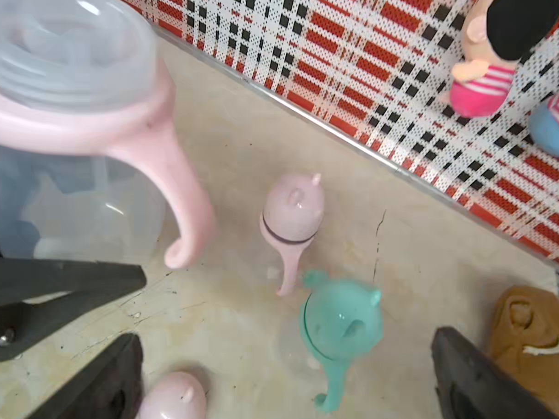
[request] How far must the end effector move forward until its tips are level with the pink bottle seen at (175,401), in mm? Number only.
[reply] 121
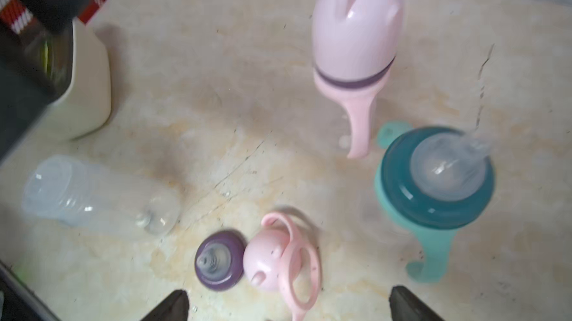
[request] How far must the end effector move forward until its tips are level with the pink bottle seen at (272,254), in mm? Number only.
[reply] 111
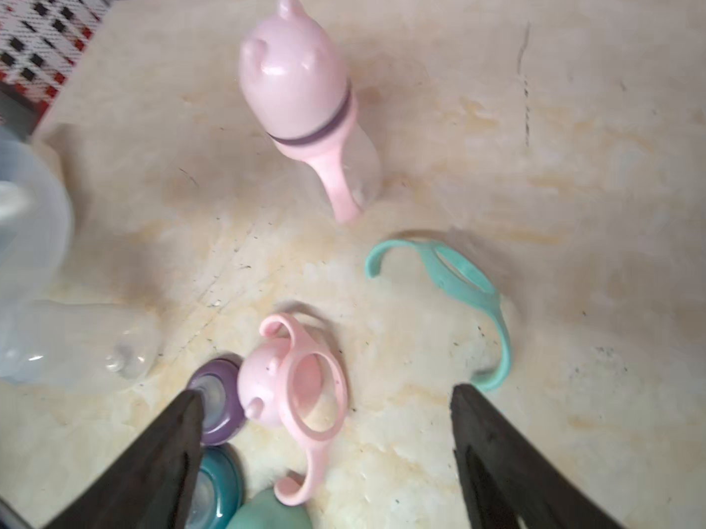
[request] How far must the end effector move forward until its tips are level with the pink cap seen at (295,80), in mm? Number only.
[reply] 148
